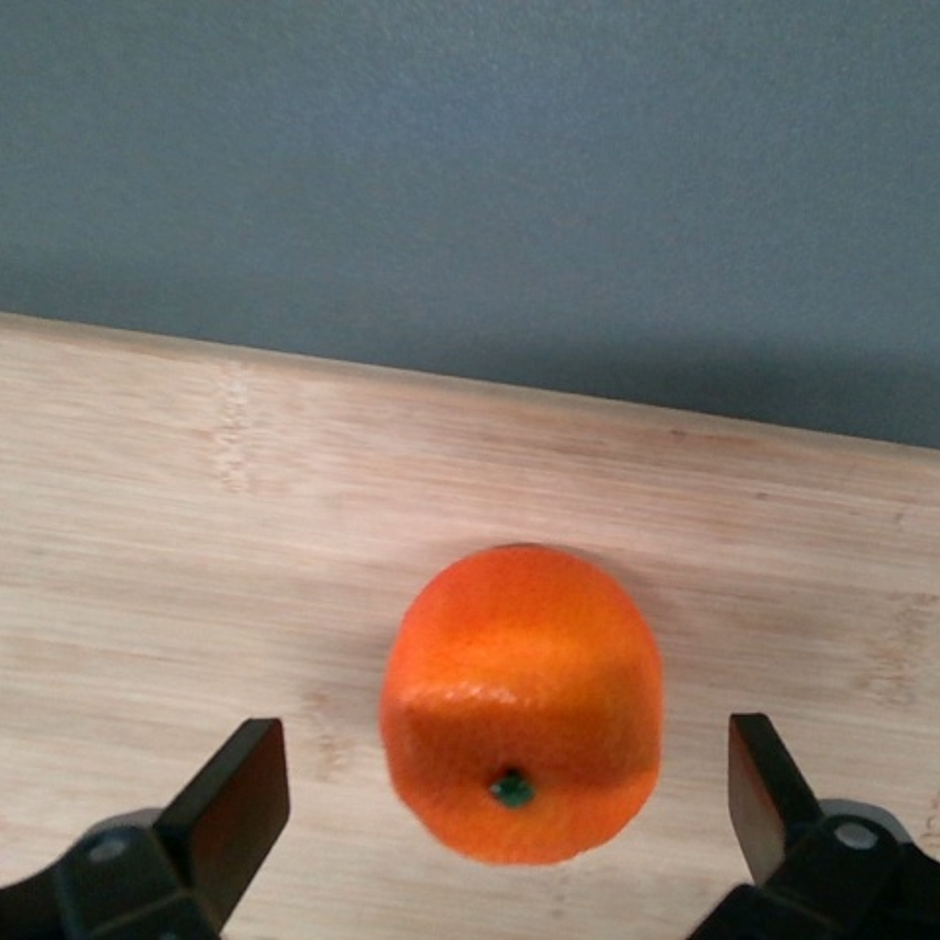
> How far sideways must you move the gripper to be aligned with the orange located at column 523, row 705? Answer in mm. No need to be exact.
That's 3 mm right.
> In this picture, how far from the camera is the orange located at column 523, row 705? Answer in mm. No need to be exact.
Roughly 154 mm.
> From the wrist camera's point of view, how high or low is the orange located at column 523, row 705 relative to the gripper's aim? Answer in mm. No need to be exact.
Should be 17 mm up.
